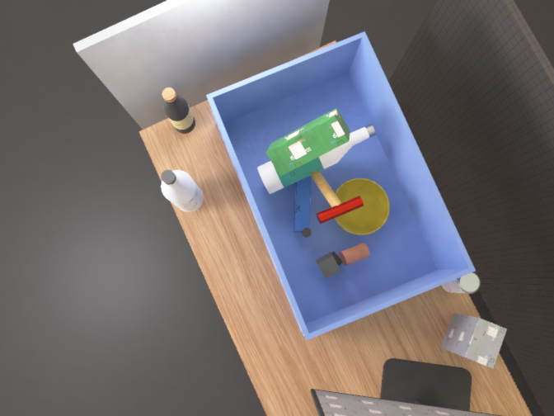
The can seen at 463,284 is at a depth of 1.26 metres.
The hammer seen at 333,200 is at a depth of 1.25 metres.
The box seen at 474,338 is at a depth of 1.20 metres.
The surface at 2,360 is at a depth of 2.25 metres.
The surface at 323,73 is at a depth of 1.38 metres.
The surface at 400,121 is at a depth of 1.23 metres.
